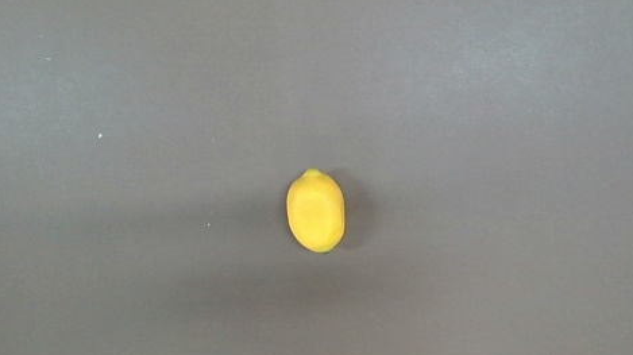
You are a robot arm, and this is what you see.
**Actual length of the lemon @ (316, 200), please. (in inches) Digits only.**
3.5

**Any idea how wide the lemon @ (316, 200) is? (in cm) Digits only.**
5.9

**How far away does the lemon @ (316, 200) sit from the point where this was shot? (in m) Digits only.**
0.547

